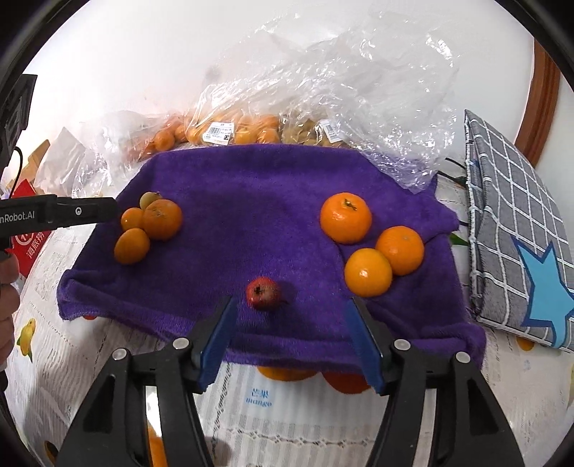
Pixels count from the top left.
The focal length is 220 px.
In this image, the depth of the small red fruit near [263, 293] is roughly 5.5 inches.
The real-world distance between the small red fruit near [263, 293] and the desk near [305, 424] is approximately 3.6 inches.
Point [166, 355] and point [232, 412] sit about 3.3 inches from each other.
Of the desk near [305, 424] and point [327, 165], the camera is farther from point [327, 165].
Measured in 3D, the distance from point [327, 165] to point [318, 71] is 6.3 inches.
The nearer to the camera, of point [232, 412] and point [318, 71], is point [232, 412].
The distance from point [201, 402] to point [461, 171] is 16.7 inches.
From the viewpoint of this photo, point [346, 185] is 9.0 inches away.
